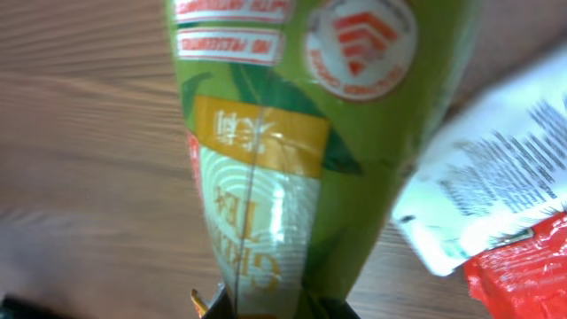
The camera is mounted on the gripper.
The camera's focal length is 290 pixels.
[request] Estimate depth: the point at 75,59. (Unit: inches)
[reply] Approx. 9.1 in
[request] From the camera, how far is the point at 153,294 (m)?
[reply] Approx. 0.340 m
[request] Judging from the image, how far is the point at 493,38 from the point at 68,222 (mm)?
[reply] Approx. 427 mm
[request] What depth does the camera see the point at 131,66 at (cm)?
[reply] Approx. 21.8 cm
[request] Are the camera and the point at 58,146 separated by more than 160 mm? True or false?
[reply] True
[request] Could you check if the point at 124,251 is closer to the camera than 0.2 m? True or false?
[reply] False
